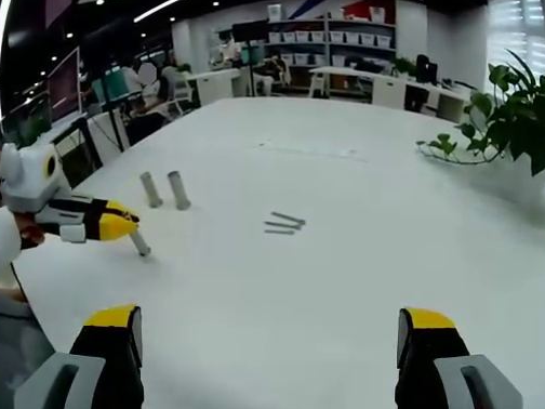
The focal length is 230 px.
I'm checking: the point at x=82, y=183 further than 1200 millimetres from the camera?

No.

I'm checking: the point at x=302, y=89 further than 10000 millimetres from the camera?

No.

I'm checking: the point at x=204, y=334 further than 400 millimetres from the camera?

No.

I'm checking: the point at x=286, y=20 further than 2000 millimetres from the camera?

Yes.

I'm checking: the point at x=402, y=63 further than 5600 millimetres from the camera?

No.

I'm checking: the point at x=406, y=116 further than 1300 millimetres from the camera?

No.

